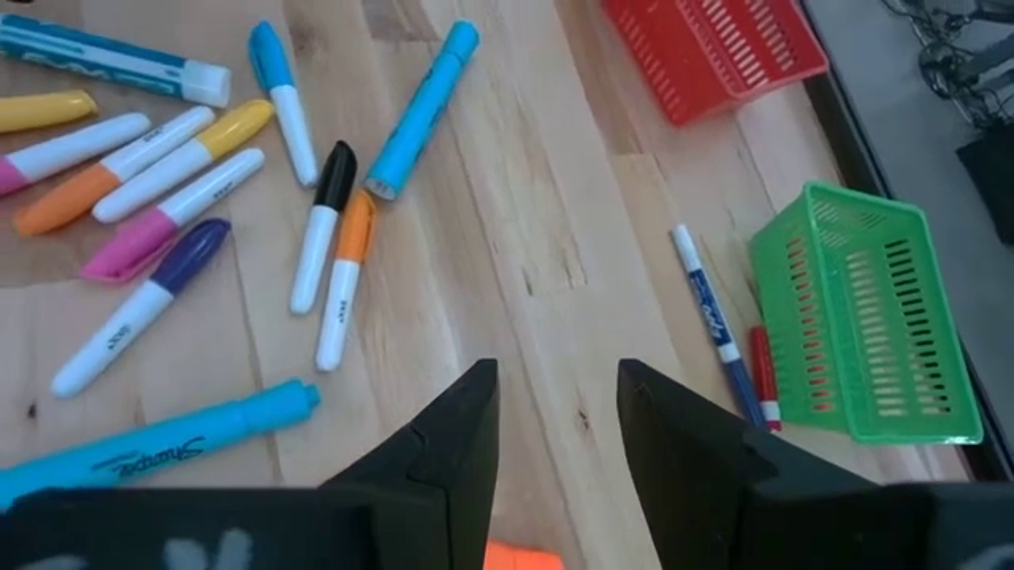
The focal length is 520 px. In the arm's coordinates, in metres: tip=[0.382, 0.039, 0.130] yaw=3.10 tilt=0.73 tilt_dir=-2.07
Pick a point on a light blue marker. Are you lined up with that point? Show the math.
Light blue marker: at (114, 459)
Where the gripper would land if lowered straight down: (415, 408)
Error right in the image ≈ -0.111 m
Error up in the image ≈ -0.022 m
Image right, in the arm's axes = (cos(yaw), sin(yaw)) = (cos(3.10), sin(3.10)) = (-0.999, 0.042)
Image up, in the arm's axes = (-sin(yaw), cos(yaw)) = (-0.042, -0.999)
Move = error right · image right + error up · image up = -0.111 · (-0.999, 0.042) + (-0.022) · (-0.042, -0.999) = (0.112, 0.017) m
New position = tip + move = (0.382, 0.039) + (0.112, 0.017) = (0.494, 0.056) m
Length of the move = √(0.112² + 0.017²) = 0.113 m
Lined up (within 0.02 m)? 0.113 ≥ 0.02, so no
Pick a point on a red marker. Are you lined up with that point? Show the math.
Red marker: at (758, 333)
Where the gripper would land if lowered straight down: (415, 408)
Error right in the image ≈ 0.216 m
Error up in the image ≈ 0.051 m
Image right, in the arm's axes = (cos(yaw), sin(yaw)) = (cos(3.10), sin(3.10)) = (-0.999, 0.042)
Image up, in the arm's axes = (-sin(yaw), cos(yaw)) = (-0.042, -0.999)
Move = error right · image right + error up · image up = 0.216 · (-0.999, 0.042) + 0.051 · (-0.042, -0.999) = (-0.218, -0.042) m
New position = tip + move = (0.382, 0.039) + (-0.218, -0.042) = (0.164, -0.003) m
Length of the move = √((-0.218)² + (-0.042)²) = 0.222 m
Lined up (within 0.02 m)? 0.222 ≥ 0.02, so no
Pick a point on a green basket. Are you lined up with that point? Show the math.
Green basket: at (872, 372)
Where the gripper would land if lowered straight down: (415, 408)
Error right in the image ≈ 0.317 m
Error up in the image ≈ 0.030 m
Image right, in the arm's axes = (cos(yaw), sin(yaw)) = (cos(3.10), sin(3.10)) = (-0.999, 0.042)
Image up, in the arm's axes = (-sin(yaw), cos(yaw)) = (-0.042, -0.999)
Move = error right · image right + error up · image up = 0.317 · (-0.999, 0.042) + 0.030 · (-0.042, -0.999) = (-0.318, -0.017) m
New position = tip + move = (0.382, 0.039) + (-0.318, -0.017) = (0.064, 0.022) m
Length of the move = √((-0.318)² + (-0.017)²) = 0.318 m
Lined up (within 0.02 m)? 0.318 ≥ 0.02, so no
